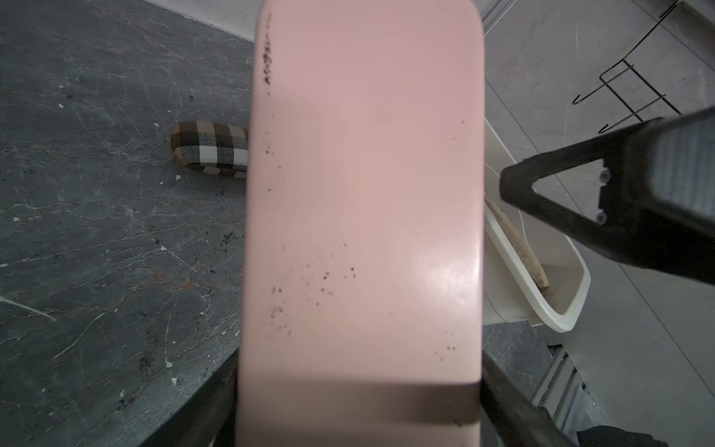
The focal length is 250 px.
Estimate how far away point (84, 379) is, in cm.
17.3
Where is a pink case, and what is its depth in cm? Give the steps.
Location: (361, 351)
Edges: (246, 221), (482, 225)
Apparent size = √((482 - 246)² + (225 - 221)²) = 236 px
Real size ≈ 6.4 cm
Distance from the camera = focal length · real size / apparent size = 250 · 6.4 / 236 = 6.8 cm
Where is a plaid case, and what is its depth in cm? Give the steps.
Location: (209, 146)
Edges: (205, 172), (213, 123)
Apparent size = √((213 - 205)² + (172 - 123)²) = 50 px
Real size ≈ 5.6 cm
Distance from the camera = focal length · real size / apparent size = 250 · 5.6 / 50 = 28.0 cm
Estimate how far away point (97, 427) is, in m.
0.167
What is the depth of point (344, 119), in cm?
6.8
